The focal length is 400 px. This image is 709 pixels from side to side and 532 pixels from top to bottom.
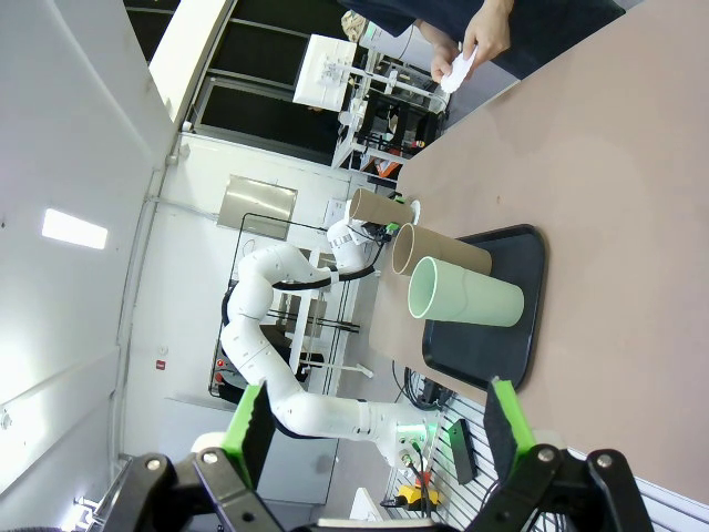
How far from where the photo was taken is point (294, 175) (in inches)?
176.89

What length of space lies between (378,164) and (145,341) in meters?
3.11

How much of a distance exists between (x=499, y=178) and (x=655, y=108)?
1.161 ft

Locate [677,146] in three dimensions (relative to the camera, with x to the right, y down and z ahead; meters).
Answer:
(0.360, -0.143, 0.326)

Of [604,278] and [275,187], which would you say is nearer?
[604,278]

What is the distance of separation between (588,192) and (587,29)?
1.453 feet

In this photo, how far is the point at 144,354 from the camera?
392.8 cm

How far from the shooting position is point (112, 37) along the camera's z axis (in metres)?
2.03

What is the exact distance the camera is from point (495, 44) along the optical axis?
591mm

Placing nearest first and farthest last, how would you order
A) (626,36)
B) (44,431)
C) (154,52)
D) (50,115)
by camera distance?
(626,36), (50,115), (44,431), (154,52)

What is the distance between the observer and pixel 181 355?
403.9cm

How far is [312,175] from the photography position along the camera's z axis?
4.54 metres

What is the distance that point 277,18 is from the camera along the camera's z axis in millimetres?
4614

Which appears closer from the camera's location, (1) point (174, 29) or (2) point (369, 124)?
(2) point (369, 124)

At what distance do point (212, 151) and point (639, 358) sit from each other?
15.282 feet

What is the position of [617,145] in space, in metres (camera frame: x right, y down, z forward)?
(0.338, -0.167, 0.420)

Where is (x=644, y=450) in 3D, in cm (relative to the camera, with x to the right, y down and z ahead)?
(29.6, 18.1, 30.5)

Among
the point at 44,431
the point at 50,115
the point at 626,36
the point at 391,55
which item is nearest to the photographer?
the point at 626,36

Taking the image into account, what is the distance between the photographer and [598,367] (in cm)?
40.1

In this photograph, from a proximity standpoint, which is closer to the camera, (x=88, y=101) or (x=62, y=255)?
(x=88, y=101)

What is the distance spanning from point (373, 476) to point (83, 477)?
2763 millimetres

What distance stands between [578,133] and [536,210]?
0.454ft

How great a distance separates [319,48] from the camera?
10.241ft
